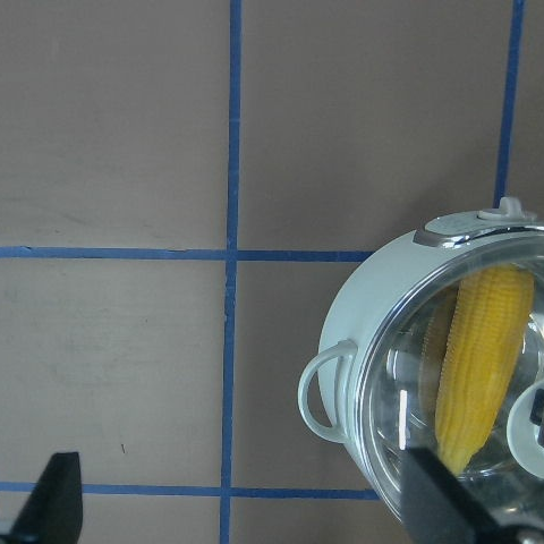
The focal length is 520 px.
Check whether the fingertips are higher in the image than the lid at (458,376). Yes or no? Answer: No.
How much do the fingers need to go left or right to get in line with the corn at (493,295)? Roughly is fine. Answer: Right: 0.21 m.
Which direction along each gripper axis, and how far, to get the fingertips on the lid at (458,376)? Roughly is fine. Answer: Right: 0.19 m, down: 0.05 m and forward: 0.25 m.
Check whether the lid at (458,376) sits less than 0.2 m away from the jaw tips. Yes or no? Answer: No.
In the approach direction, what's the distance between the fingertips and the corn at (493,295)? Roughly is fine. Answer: 0.23 m.
